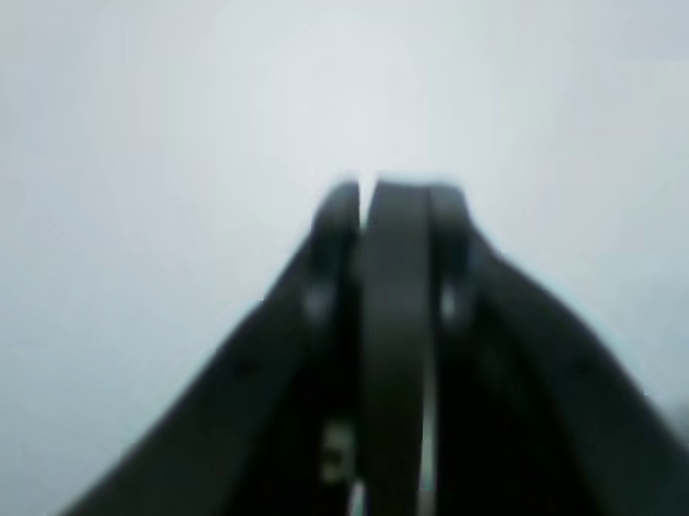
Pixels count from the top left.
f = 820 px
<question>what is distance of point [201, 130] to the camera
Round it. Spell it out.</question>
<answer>eighteen centimetres</answer>
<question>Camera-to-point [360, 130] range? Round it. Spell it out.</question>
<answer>seventeen centimetres</answer>
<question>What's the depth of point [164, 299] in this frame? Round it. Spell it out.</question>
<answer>seventeen centimetres</answer>
